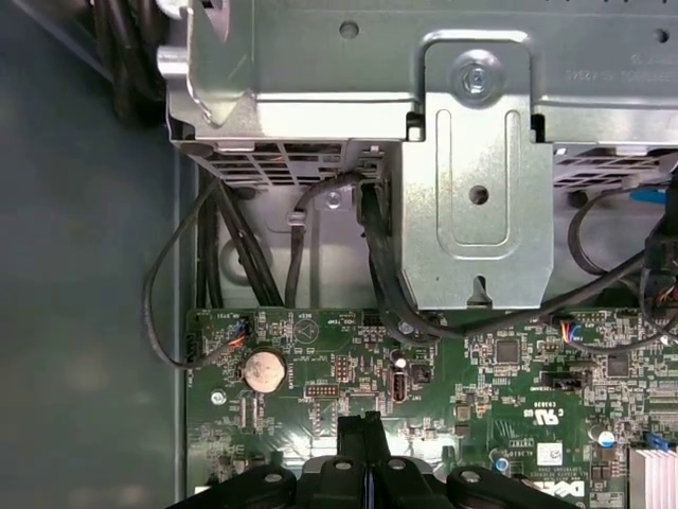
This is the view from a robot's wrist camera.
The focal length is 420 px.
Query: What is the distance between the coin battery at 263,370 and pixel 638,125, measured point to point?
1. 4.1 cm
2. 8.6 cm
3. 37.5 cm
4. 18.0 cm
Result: 4. 18.0 cm
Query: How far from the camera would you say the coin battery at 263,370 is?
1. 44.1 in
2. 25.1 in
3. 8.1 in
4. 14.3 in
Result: 3. 8.1 in
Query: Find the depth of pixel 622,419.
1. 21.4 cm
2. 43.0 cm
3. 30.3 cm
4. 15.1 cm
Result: 1. 21.4 cm
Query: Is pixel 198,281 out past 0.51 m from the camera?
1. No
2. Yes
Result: 1. No
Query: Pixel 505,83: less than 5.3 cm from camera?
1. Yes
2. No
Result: 2. No
